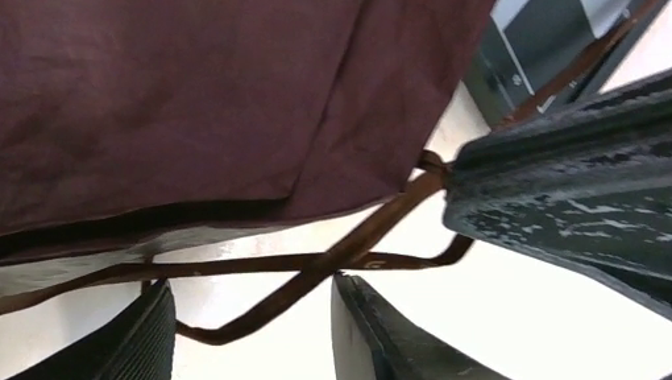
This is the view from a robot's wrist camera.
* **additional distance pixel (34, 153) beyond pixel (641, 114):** 3.3 centimeters
